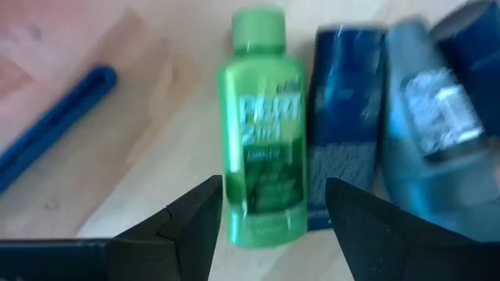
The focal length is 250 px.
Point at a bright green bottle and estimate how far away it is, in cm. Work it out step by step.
Pixel: (262, 133)
Edges: (222, 129), (304, 124)
Span in the image = sqrt((304 - 222)^2 + (129 - 124)^2) = 82 px
Actual span ≈ 3.4 cm
Distance from the camera = focal length * actual span / span in the image = 250 * 3.4 / 82 = 10.4 cm
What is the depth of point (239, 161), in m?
0.10
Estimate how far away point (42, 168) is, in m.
0.11
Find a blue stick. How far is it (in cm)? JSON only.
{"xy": [54, 124], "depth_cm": 10.2}
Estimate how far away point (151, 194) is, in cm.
12.2
